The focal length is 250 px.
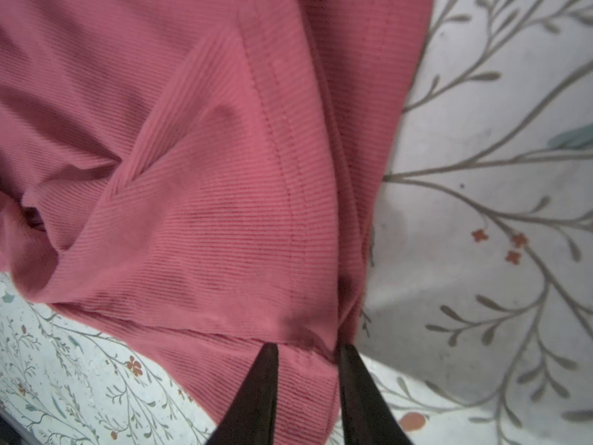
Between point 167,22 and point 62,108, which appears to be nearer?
point 167,22

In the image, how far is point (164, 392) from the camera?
17.2 centimetres

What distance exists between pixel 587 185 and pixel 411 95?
51 mm

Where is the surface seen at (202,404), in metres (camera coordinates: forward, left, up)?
(0.143, 0.052, -0.095)

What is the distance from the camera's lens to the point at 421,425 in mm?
97

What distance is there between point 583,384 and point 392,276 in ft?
0.20

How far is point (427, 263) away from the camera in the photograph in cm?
8.4

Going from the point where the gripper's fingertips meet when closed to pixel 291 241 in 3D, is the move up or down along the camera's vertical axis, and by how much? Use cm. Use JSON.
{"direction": "up", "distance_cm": 4.3}

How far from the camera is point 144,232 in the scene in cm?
11.4

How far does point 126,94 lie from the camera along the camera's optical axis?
106 mm

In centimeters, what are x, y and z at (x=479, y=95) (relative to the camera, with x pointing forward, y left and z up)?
(6.8, -5.2, 3.4)

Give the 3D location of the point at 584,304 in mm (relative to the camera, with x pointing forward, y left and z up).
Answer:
(68, -83, -22)

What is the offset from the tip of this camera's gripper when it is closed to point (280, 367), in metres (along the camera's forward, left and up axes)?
(0.014, 0.012, -0.010)

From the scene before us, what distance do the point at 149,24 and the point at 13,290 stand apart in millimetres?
283

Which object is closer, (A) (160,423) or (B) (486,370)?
(B) (486,370)

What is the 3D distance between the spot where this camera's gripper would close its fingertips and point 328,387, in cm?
1.8

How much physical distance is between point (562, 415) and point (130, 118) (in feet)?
0.60

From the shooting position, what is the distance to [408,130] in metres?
0.08

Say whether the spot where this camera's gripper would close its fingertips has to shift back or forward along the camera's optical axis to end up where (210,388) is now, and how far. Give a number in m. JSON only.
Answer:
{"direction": "forward", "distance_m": 0.042}

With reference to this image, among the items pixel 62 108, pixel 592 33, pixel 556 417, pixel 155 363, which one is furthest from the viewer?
pixel 155 363

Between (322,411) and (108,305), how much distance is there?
0.434ft

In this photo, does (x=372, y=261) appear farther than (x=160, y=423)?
No

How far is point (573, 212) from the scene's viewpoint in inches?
2.54

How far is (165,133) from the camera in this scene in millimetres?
92

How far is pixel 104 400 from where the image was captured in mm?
213

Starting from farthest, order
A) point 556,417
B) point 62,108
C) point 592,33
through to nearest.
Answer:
point 62,108
point 556,417
point 592,33

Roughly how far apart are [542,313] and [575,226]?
0.085ft
